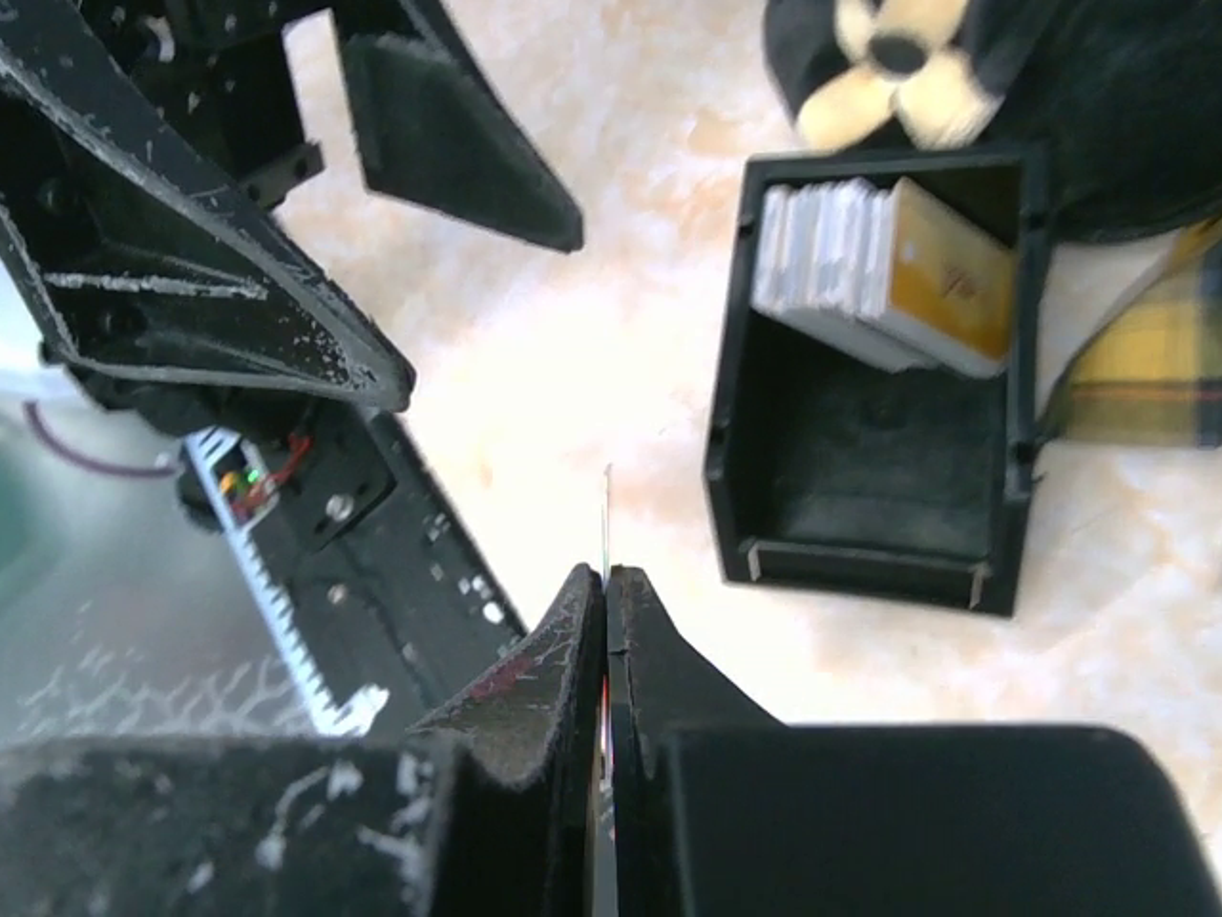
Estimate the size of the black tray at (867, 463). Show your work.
True size: about 17.8 cm
Opposite edges: (853, 591), (910, 153)
Size in the image = sqrt((910 - 853)^2 + (591 - 153)^2) = 442 px
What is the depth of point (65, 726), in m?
0.527
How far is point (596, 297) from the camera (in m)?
0.461
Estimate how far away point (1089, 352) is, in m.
0.349
